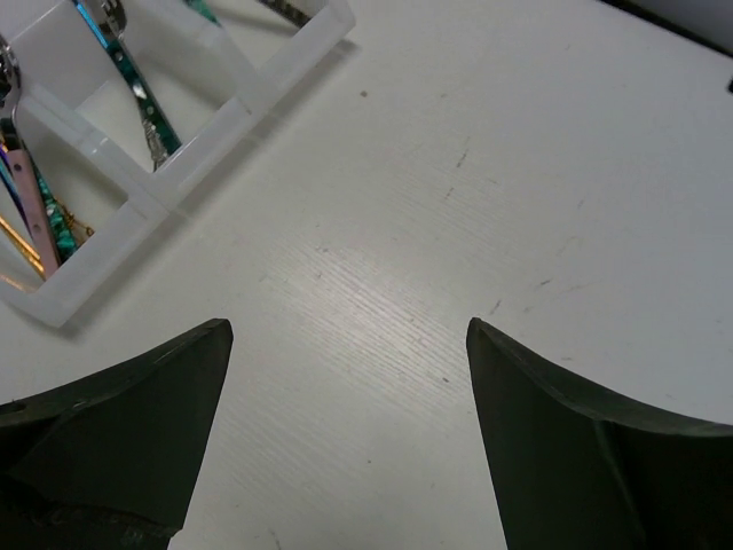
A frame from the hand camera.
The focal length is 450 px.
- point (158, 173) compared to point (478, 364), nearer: Point (478, 364).
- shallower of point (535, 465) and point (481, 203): Point (535, 465).
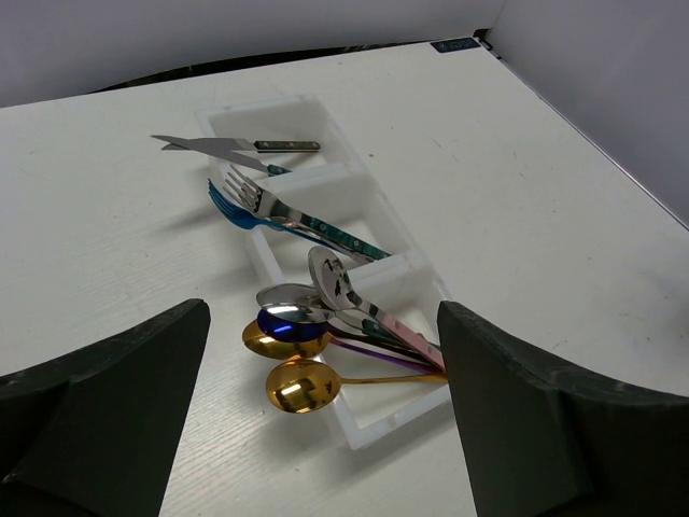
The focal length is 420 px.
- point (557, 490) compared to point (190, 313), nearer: Point (557, 490).
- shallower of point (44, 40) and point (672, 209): Point (44, 40).
